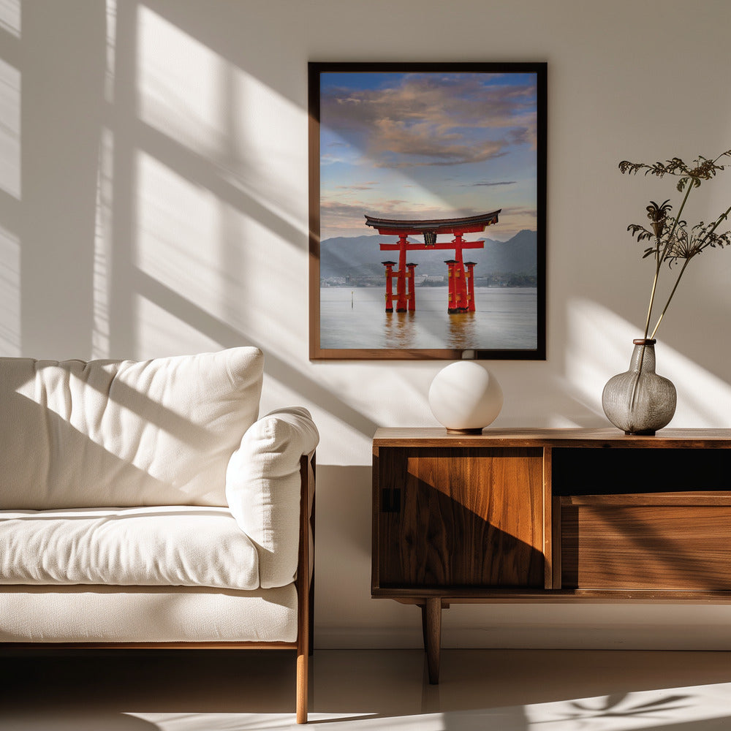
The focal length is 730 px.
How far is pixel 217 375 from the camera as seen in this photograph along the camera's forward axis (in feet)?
7.21

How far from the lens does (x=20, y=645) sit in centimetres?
181

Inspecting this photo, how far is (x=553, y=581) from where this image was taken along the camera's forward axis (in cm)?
205

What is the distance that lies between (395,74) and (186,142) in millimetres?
758

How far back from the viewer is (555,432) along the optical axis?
2221 mm

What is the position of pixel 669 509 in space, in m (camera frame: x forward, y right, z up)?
(2.03, 0.85, -0.40)

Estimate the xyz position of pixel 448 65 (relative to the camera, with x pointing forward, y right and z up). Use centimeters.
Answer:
(248, 28, 102)

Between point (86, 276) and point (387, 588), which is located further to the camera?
point (86, 276)

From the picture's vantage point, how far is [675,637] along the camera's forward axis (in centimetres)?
246

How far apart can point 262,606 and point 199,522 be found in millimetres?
262

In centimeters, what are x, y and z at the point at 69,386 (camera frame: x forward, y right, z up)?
(224, -91, -6)

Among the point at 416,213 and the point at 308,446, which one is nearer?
the point at 308,446

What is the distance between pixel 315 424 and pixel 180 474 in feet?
1.67

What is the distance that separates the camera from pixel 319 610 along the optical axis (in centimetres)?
249

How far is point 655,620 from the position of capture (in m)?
2.47

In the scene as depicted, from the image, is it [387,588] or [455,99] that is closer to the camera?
[387,588]

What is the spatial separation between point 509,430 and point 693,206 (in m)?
1.02

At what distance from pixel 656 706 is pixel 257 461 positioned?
4.17 feet

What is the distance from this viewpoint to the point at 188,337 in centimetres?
254

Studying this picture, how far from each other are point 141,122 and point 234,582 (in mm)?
1641

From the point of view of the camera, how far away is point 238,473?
6.04 ft
